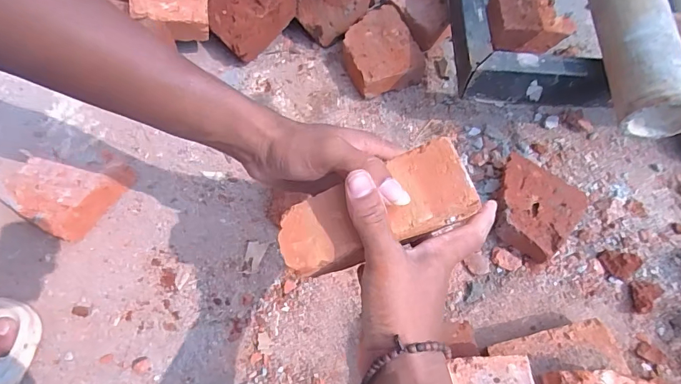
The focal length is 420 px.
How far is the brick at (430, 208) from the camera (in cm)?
30.7
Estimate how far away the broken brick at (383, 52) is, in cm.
65.7
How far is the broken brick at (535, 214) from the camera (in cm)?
55.2
